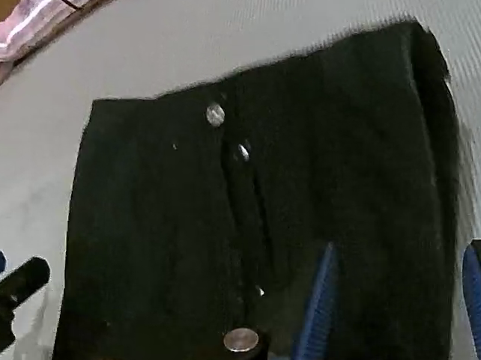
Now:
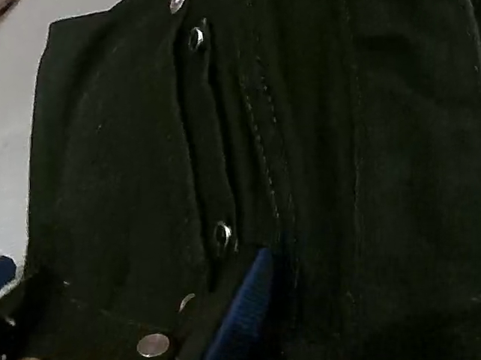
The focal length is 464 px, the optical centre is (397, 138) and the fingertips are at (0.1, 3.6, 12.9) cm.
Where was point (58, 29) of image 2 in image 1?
[100, 107]
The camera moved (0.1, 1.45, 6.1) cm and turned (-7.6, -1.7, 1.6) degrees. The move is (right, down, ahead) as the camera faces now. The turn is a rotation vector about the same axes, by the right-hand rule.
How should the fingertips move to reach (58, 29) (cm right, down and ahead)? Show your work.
Same point in image 1: (100, 107)
Lens distortion: too large to triangulate
Estimated depth ≈ 22.5 cm
Right of the camera ≈ -21.0 cm
Down from the camera ≈ -6.7 cm
From the fingertips = (right, down, depth) - fingertips = (-21.0, -6.7, 22.5) - (0.1, 3.6, 12.9) = (-21.1, -10.3, 9.6) cm
Would closing now pinch that exact spot? no
